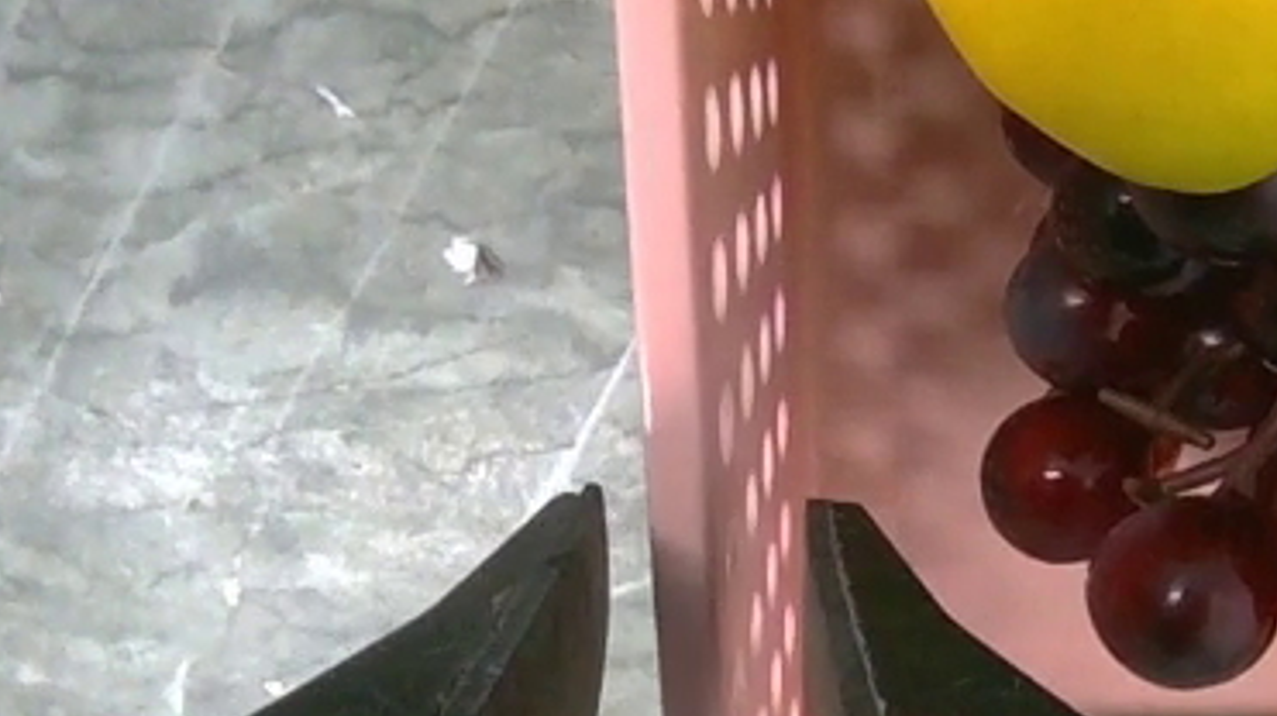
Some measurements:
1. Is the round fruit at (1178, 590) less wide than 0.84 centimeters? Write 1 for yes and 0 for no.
0
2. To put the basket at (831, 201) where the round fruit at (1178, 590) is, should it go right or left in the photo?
right
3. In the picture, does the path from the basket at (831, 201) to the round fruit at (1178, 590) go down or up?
down
